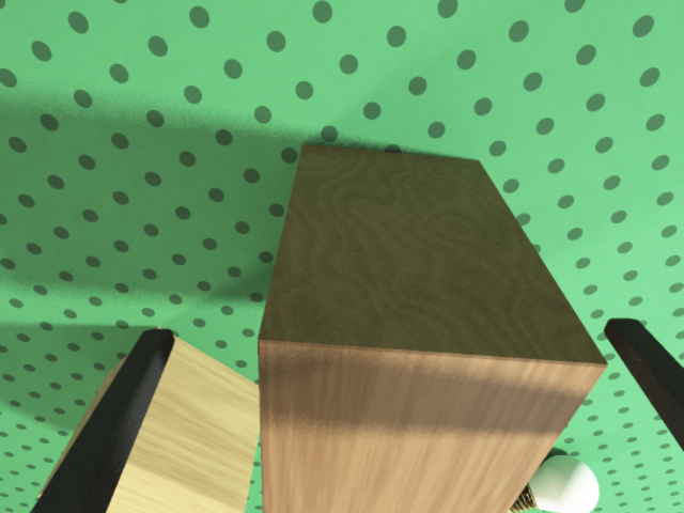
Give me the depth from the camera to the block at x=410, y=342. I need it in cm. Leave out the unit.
7.2
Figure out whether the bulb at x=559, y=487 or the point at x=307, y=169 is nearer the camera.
point at x=307, y=169
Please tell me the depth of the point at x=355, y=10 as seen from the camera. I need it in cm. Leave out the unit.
11.8
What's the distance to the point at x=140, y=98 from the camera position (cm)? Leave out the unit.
13.2
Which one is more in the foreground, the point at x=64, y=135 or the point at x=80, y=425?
point at x=64, y=135
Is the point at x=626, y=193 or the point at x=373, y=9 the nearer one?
point at x=373, y=9
